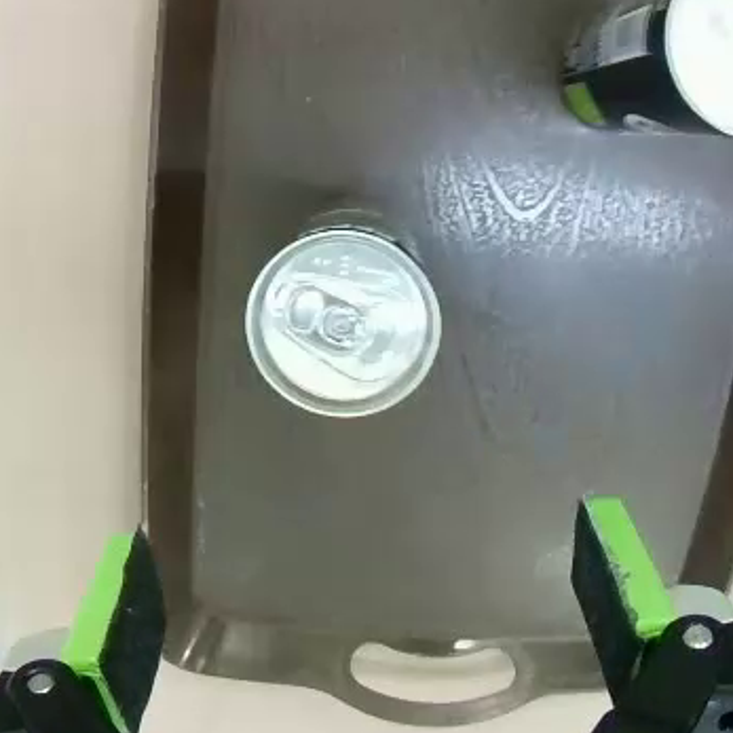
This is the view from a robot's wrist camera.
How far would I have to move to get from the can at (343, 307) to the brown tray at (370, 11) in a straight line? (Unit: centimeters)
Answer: About 15.4 centimeters
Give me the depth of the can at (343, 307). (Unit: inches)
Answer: About 8.2 inches
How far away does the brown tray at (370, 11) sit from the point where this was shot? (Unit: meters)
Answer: About 0.302 meters
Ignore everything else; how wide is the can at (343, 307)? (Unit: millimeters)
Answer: About 52 millimeters
